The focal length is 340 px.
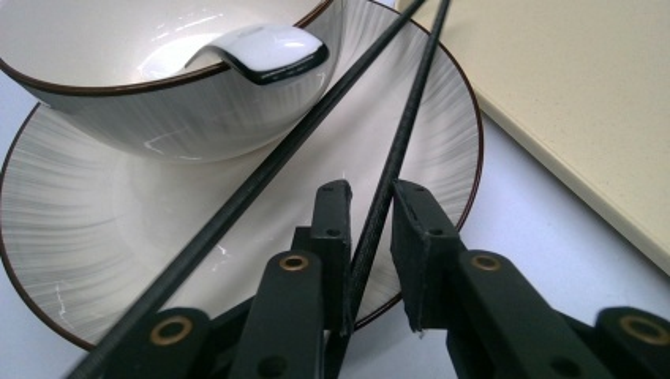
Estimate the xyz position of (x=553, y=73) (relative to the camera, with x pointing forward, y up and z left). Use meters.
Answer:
(0.176, 0.060, -0.113)

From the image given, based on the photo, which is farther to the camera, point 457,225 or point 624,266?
point 624,266

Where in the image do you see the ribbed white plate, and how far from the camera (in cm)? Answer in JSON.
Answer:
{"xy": [95, 237], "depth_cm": 13.3}

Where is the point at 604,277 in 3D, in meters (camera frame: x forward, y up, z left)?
(0.124, -0.032, -0.098)

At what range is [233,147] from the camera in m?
0.114

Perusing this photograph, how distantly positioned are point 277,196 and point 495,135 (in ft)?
0.343

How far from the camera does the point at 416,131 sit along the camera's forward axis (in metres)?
0.152

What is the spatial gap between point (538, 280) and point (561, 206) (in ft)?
0.117

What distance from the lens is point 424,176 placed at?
0.457 feet

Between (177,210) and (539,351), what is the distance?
13.5 centimetres

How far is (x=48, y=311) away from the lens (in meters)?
0.101

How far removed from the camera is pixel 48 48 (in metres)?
0.115

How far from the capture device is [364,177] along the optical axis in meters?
0.145

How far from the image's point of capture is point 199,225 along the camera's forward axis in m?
0.139

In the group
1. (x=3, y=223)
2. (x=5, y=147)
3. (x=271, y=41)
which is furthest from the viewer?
(x=5, y=147)

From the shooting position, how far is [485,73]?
0.179 meters

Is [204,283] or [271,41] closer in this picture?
[271,41]

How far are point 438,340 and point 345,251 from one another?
67 mm
